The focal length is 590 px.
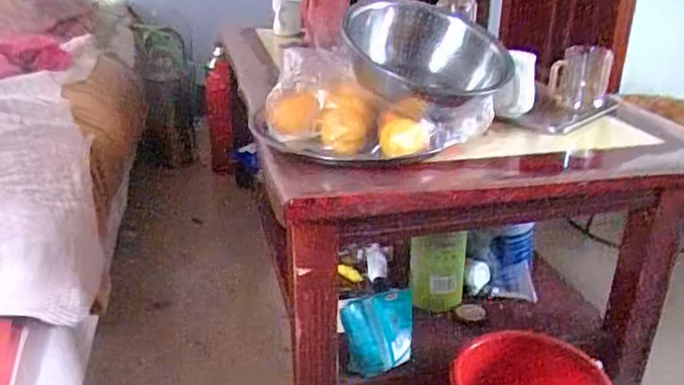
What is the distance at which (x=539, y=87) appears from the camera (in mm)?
1027

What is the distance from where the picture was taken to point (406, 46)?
87.5 centimetres

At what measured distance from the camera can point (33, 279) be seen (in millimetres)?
770

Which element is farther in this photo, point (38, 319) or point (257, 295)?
point (257, 295)

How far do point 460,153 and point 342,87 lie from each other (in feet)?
0.596

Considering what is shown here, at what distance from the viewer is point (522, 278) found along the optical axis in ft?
3.832

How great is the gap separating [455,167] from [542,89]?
1.176 ft

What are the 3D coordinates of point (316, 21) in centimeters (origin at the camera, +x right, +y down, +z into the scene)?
(-7.1, -47.2, 163.1)

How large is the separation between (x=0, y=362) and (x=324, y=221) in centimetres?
40.3

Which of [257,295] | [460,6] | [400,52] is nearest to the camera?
[400,52]

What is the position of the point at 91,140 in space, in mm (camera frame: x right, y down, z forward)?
(-468, -97, 1101)

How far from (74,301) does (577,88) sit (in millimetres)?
882

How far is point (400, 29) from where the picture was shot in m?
0.887

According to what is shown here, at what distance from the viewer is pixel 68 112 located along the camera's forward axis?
3.613ft

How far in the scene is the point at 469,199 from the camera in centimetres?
73.0

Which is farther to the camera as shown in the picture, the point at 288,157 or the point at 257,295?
the point at 257,295

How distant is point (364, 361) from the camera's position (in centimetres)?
91.6

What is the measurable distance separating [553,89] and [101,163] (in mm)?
854

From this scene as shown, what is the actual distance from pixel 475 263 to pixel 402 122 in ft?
1.564

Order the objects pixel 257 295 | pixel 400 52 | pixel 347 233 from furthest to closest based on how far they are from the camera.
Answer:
1. pixel 257 295
2. pixel 400 52
3. pixel 347 233

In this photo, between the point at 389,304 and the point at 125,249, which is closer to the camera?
the point at 389,304

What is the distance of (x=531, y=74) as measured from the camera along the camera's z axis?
39.01 inches

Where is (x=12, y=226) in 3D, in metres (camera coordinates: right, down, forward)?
(-0.444, 0.046, 0.795)
